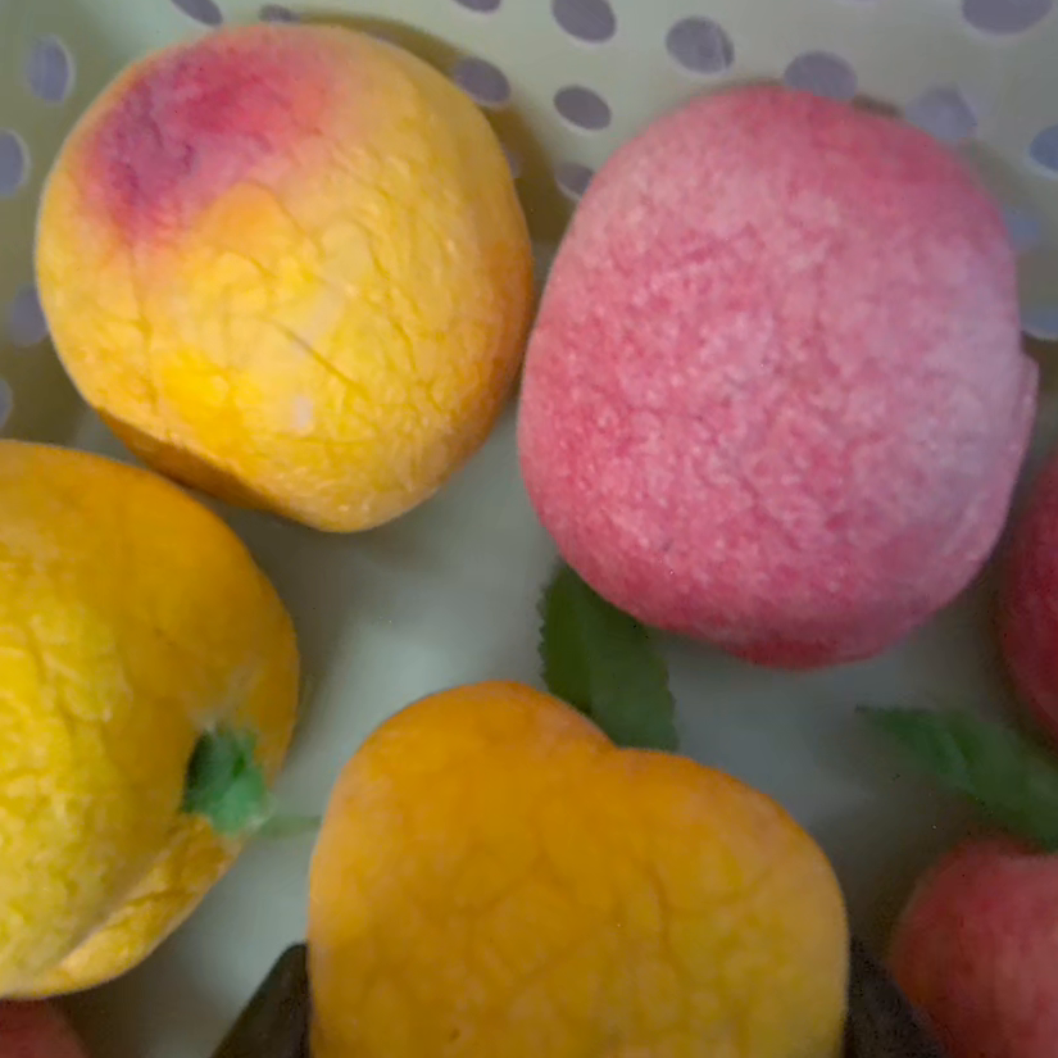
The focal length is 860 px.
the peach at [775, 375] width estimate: 2.3 inches
